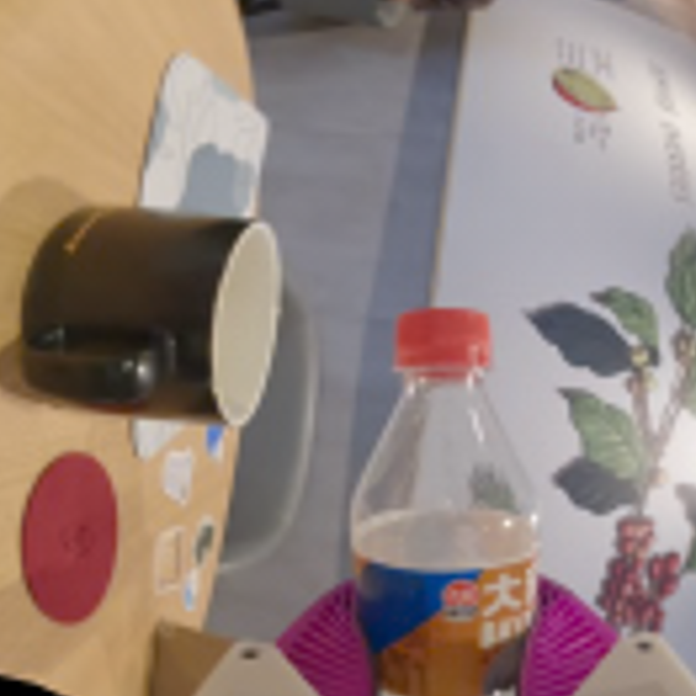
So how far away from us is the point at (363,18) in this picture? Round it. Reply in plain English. The camera is 1.3 m from the point at (363,18).
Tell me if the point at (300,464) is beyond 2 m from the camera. nope
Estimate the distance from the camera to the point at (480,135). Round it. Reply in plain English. Its depth is about 1.3 m.
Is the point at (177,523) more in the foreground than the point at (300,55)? yep
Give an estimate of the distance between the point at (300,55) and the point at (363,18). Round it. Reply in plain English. Looks like 0.3 m.
